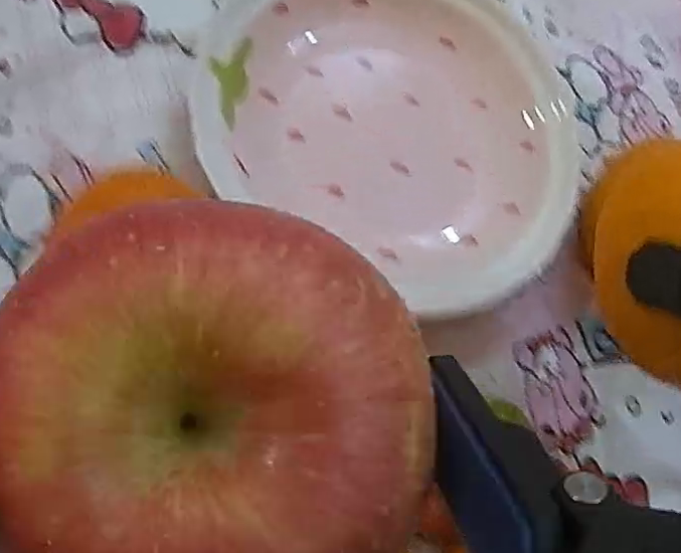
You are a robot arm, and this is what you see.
The range from the camera to the pink strawberry-print plate located at (x=549, y=175) is 311 mm.
The red apple located at (x=197, y=426) has a depth from the camera of 95 mm.
The distance from the camera to the surface at (x=557, y=189) is 305 mm.
The segment joining the pink strawberry-print plate located at (x=549, y=175) and the red apple located at (x=197, y=426) has a length of 264 mm.
Looking through the camera, the surface at (x=37, y=436) is about 86 mm away.
The surface at (x=290, y=525) appears at a camera distance of 88 mm.
The surface at (x=56, y=7) lies at roughly 275 mm from the camera.
As the crow flies, the surface at (x=56, y=7) to the surface at (x=217, y=101) is 106 mm.
